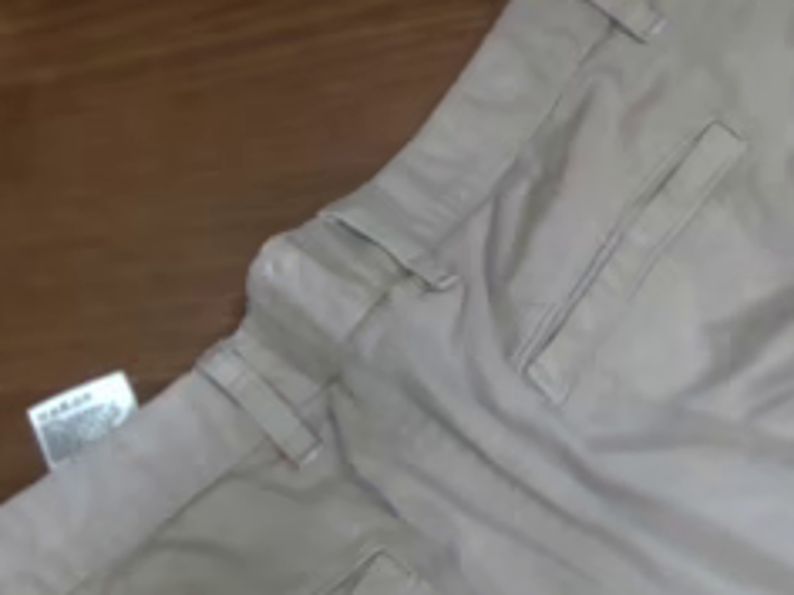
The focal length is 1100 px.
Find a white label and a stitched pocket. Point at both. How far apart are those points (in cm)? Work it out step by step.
White label: at (79, 418), depth ~ 40.1 cm
Stitched pocket: at (684, 186), depth ~ 43.6 cm
Difference in the image plane ~ 24.6 cm
Depth difference = 43.6 - 40.1 = 3.5 cm
Distance = sqrt(difference in the image plane**2 + depth difference**2) = sqrt(24.6**2 + 3.5**2) = 24.8 cm
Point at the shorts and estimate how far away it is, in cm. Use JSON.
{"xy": [765, 485], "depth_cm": 42.0}
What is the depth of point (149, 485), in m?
0.399
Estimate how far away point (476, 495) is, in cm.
41.0
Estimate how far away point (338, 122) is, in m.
0.428
